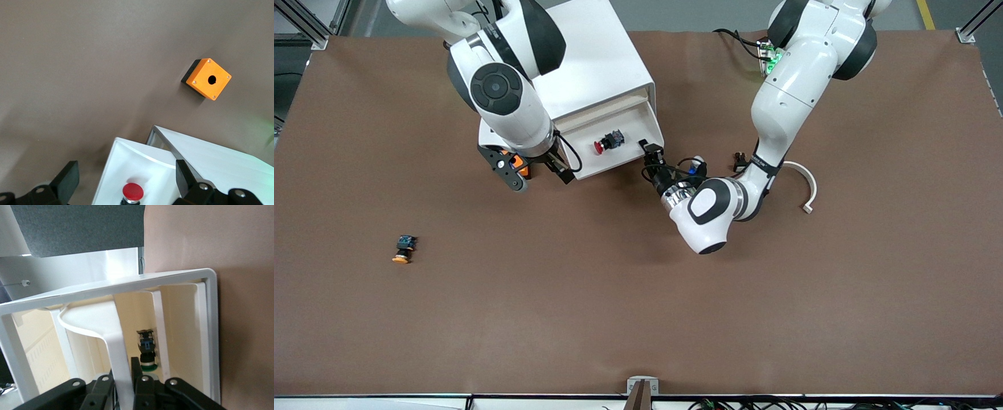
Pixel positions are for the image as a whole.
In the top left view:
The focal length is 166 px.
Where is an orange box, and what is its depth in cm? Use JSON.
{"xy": [206, 77], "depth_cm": 38.5}
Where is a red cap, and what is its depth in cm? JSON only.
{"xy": [133, 191], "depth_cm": 29.5}
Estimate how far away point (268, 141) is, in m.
0.529
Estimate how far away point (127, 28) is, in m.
0.393
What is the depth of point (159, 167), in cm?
30.6
